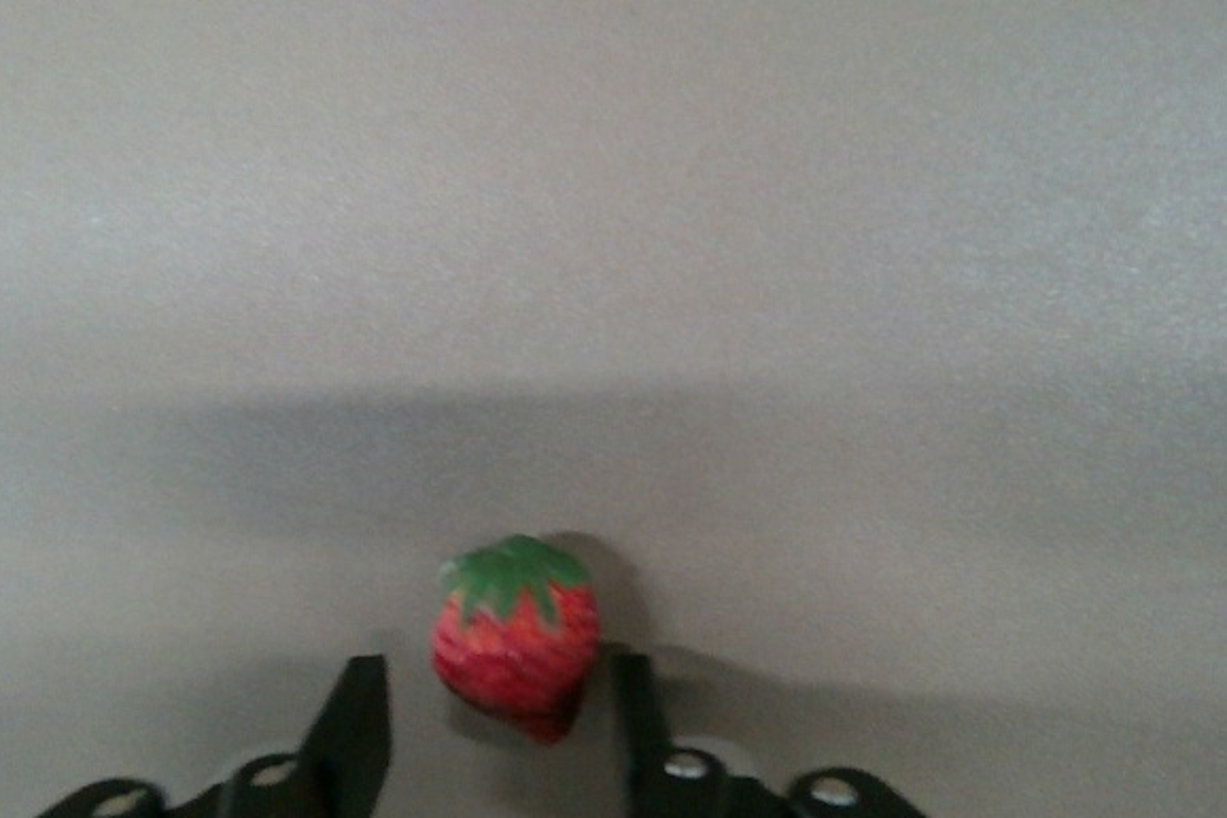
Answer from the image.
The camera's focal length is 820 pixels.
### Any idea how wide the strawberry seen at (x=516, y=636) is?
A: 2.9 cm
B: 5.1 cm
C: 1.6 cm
A

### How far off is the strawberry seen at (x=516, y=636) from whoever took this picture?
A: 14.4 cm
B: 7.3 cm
A

